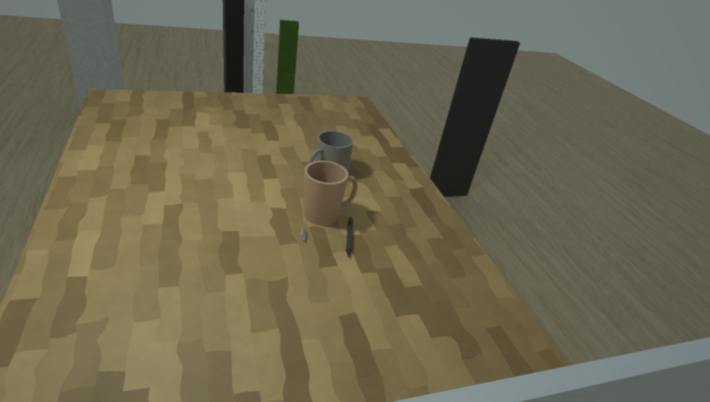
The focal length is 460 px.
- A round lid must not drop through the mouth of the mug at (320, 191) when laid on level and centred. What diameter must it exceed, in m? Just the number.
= 0.077
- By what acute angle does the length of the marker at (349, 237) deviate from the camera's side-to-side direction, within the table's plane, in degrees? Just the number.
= 88
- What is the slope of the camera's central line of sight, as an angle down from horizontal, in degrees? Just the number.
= 34
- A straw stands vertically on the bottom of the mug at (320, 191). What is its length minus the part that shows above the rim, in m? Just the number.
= 0.103
